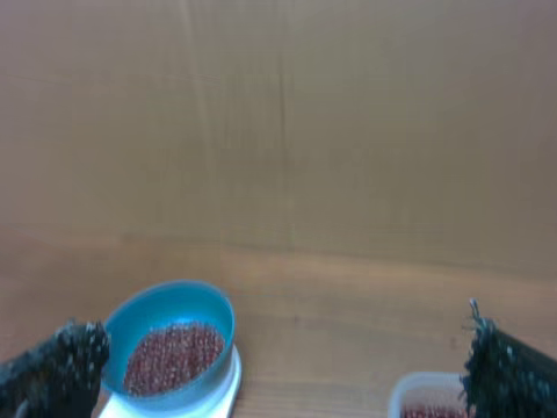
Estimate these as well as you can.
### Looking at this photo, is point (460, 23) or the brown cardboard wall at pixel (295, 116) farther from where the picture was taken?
the brown cardboard wall at pixel (295, 116)

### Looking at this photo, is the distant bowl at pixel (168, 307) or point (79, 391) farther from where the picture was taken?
the distant bowl at pixel (168, 307)

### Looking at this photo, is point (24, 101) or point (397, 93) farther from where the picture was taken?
point (24, 101)

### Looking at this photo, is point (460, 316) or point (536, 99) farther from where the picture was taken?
point (460, 316)

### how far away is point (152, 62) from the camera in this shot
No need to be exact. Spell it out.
five hundred ninety-one millimetres

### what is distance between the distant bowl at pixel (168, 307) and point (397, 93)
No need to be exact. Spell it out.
four hundred thirty-six millimetres

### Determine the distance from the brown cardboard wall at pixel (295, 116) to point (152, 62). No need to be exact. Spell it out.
two hundred thirty-nine millimetres

